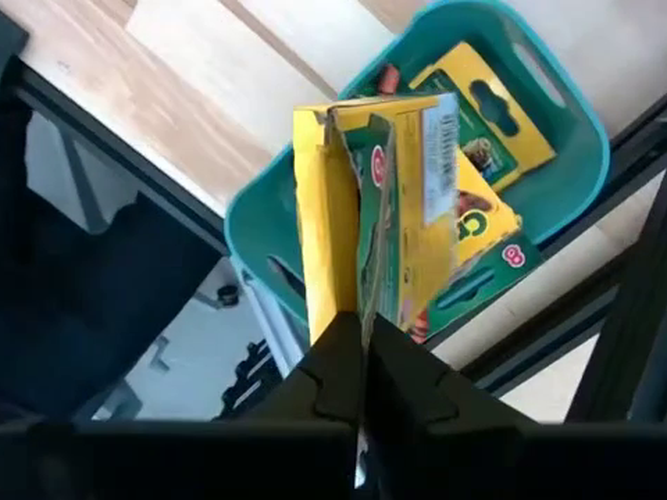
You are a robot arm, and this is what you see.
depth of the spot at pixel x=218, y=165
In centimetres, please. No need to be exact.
27 centimeters.

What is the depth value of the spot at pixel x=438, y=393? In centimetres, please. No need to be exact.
7 centimeters.

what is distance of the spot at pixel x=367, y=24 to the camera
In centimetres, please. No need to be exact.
22 centimeters.

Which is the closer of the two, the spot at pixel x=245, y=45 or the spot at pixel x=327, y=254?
The spot at pixel x=327, y=254.

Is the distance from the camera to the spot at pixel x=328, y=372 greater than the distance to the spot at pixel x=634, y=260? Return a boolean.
False

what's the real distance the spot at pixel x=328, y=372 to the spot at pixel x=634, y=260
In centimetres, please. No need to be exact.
14 centimeters.

